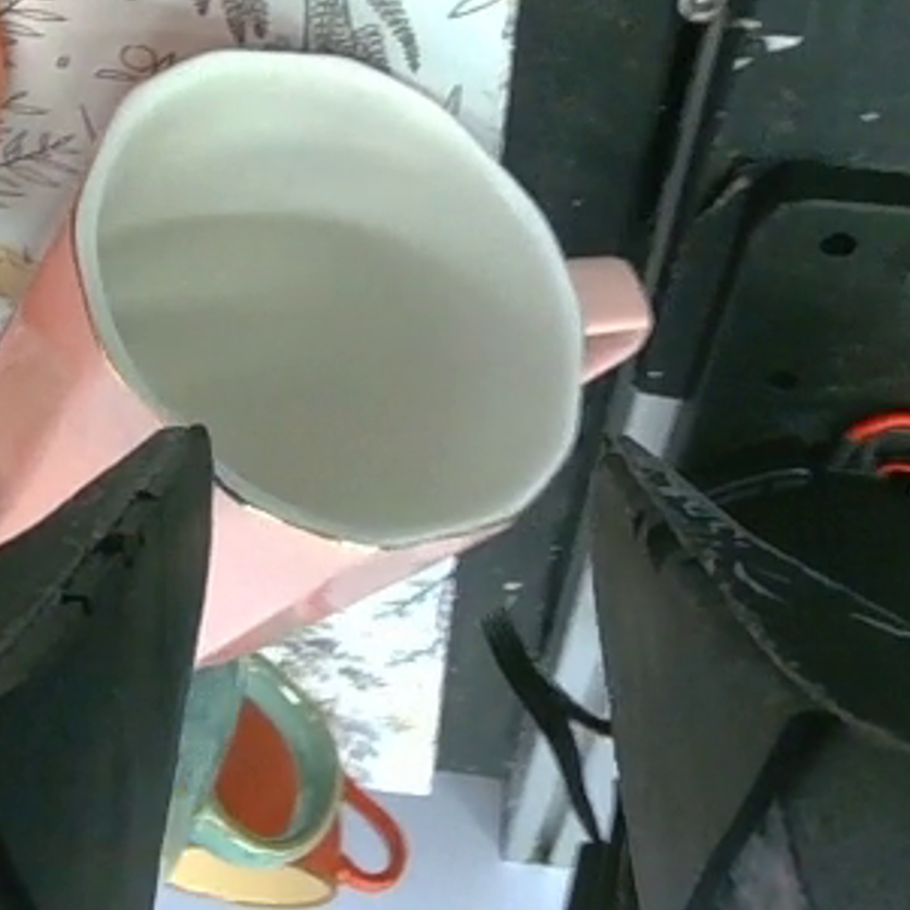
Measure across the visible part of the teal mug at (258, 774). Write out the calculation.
Actual size ~ 5.0 cm
Opposite edges: (246, 865), (274, 667)
Size in the image = sqrt((274 - 246)**2 + (865 - 667)**2) = 200 px
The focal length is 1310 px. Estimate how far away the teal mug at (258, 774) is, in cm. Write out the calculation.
Depth = focal length * actual size / size in the image = 1310 * 5.0 / 200 = 32.8 cm
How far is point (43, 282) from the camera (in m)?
0.185
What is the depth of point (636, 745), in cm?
11.4
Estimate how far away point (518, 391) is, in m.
0.205
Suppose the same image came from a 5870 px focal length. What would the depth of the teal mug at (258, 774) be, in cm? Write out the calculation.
Depth = focal length * actual size / size in the image = 5870 * 5.0 / 200 = 146.8 cm
